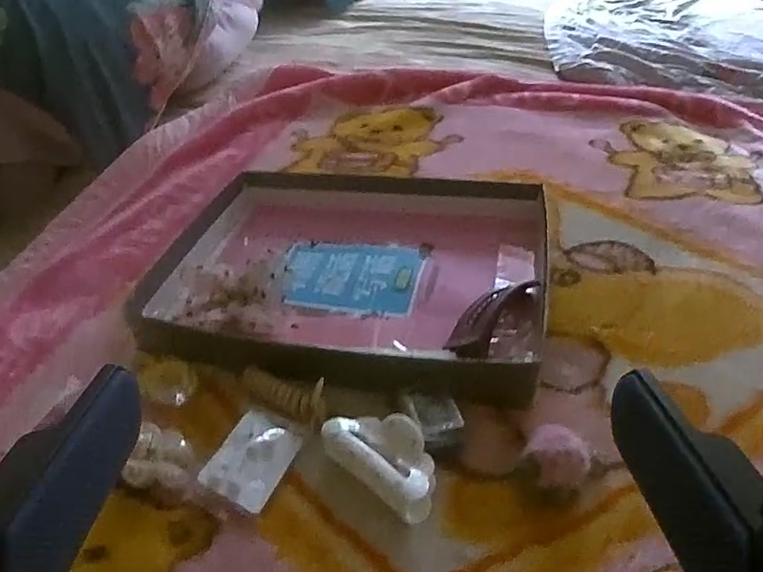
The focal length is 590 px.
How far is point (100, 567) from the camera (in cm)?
25.1
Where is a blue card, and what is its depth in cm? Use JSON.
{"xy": [372, 280], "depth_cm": 46.7}
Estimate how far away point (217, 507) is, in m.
0.29
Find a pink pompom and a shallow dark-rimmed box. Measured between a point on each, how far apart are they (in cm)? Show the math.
Pink pompom: at (563, 461), depth ≈ 28.0 cm
Shallow dark-rimmed box: at (474, 233), depth ≈ 51.5 cm
Difference across the image ≈ 11.4 cm
Depth difference = 51.5 − 28.0 = 23.5 cm
Total distance = √(difference across the image² + depth difference²) = √(11.4² + 23.5²) = 26.1 cm
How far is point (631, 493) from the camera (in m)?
0.28
